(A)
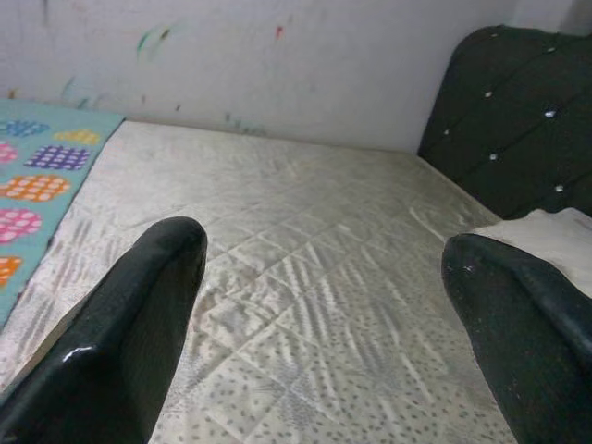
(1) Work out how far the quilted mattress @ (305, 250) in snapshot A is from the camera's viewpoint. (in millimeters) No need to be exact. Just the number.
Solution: 842
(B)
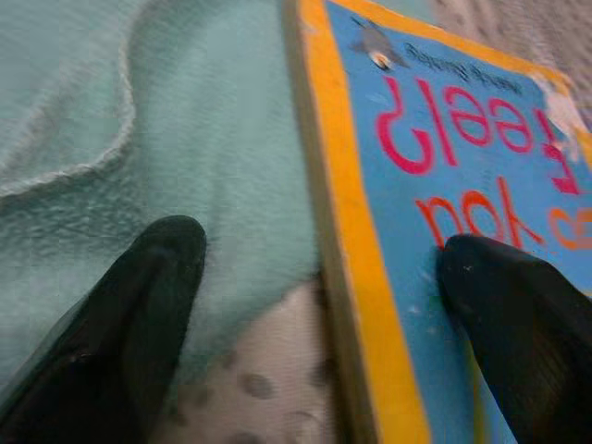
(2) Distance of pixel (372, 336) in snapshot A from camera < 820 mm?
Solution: yes
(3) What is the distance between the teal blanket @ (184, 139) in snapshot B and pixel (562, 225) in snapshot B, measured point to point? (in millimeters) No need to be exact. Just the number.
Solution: 137
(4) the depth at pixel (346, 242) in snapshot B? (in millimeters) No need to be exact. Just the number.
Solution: 93
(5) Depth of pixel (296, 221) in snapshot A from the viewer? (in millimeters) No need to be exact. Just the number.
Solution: 956
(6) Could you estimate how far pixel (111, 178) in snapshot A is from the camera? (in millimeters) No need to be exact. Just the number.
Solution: 950
